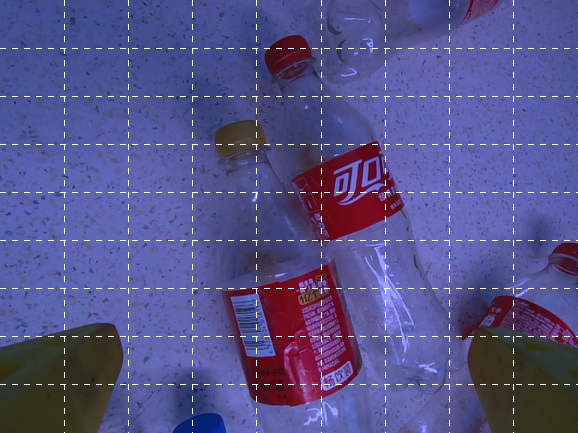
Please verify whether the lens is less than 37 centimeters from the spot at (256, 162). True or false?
True.

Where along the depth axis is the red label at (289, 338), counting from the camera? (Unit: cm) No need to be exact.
18 centimeters.

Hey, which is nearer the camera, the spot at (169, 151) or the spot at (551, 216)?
The spot at (169, 151).

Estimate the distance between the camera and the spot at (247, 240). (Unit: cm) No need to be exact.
19 centimeters.

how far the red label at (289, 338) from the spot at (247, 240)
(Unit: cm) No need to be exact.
6 centimeters.

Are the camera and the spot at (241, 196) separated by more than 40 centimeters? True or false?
False.

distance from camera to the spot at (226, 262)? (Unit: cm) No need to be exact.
19 centimeters.

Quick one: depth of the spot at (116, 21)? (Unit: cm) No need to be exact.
23 centimeters.

